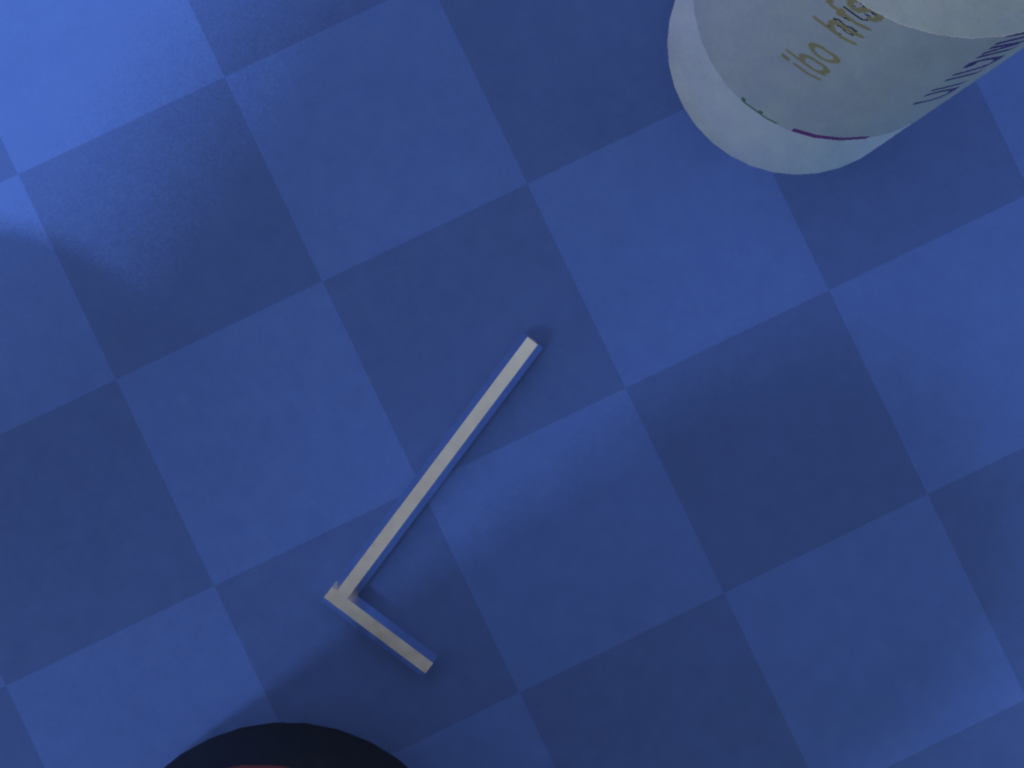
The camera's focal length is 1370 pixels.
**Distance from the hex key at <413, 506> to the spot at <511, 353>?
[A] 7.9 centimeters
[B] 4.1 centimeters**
B

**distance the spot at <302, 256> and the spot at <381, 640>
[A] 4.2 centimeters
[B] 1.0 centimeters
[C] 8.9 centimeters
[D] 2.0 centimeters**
C

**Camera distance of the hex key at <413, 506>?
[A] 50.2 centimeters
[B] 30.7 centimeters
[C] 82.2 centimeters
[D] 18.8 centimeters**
B

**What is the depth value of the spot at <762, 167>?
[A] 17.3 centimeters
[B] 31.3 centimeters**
B

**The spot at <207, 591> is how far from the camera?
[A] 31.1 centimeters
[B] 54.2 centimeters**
A

